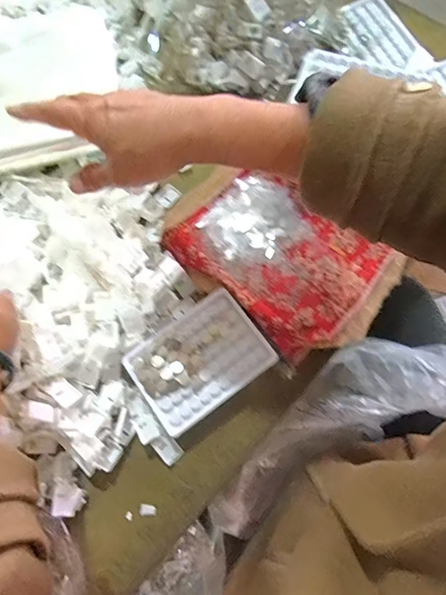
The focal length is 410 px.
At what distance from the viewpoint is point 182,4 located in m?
0.504

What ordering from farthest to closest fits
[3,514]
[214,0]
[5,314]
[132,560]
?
[214,0] > [132,560] > [5,314] > [3,514]

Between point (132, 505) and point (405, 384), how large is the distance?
0.304 meters

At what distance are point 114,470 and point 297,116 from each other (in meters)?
0.353

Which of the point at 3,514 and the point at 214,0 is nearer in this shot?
the point at 3,514

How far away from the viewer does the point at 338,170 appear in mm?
247

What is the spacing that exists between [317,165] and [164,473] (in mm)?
314

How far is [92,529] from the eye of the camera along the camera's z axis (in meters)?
0.384

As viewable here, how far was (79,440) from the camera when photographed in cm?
38.3

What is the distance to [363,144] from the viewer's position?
0.773 ft

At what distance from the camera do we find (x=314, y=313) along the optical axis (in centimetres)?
42.2

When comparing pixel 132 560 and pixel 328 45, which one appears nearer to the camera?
pixel 132 560

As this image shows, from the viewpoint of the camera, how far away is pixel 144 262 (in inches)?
17.03

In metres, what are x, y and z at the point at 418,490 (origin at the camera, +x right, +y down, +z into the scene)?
(0.120, 0.118, 0.249)

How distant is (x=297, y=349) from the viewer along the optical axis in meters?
0.415

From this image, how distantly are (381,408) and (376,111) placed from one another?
0.300 metres

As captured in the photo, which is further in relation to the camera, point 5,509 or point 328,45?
point 328,45

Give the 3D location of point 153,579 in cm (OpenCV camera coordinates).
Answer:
(-13.3, 53.6, 77.2)

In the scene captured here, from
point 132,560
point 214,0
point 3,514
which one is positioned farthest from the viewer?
point 214,0

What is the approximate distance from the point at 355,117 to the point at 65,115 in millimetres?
206

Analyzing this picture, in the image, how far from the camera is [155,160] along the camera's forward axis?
11.18 inches

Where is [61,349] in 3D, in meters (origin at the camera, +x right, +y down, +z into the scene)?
(-0.159, 0.052, 0.402)
